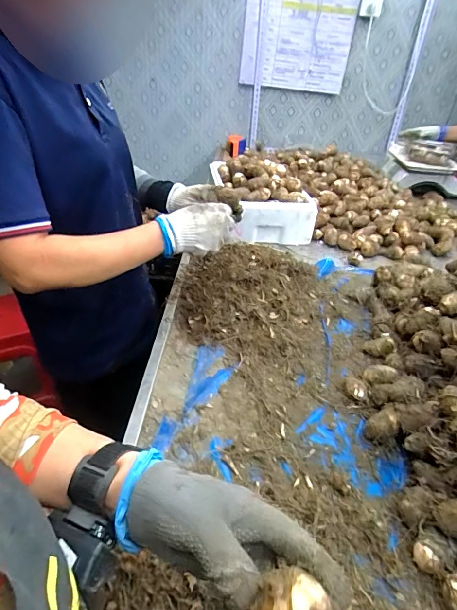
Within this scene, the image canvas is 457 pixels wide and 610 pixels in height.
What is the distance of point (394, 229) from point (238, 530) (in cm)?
122.6

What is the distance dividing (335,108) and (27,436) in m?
2.627

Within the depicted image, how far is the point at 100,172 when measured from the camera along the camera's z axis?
2.107 ft

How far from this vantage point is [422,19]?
2.196 metres

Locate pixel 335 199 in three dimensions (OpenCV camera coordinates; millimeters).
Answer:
(381, -378, 1343)

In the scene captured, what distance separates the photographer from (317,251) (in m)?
1.151

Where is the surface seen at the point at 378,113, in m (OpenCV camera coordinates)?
(0.933, -1.190, 2.337)

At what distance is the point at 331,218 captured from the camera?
49.58 inches

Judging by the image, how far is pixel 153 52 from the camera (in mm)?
2281

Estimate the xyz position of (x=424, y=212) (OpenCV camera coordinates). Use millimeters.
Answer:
(683, -322, 1312)

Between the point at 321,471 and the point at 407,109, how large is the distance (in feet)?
7.690

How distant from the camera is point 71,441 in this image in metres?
0.320

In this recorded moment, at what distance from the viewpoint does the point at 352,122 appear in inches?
93.49

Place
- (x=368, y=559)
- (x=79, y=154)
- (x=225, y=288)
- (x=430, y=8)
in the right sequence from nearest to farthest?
(x=368, y=559)
(x=79, y=154)
(x=225, y=288)
(x=430, y=8)

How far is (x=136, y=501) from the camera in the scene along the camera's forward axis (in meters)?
0.273

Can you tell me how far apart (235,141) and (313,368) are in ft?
6.098

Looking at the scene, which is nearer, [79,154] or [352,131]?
[79,154]

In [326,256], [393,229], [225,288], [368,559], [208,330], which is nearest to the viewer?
[368,559]

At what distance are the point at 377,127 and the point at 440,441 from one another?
7.693 ft

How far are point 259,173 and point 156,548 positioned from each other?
43.91 inches

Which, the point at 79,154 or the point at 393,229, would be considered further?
the point at 393,229

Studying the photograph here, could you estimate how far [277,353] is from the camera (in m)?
0.717
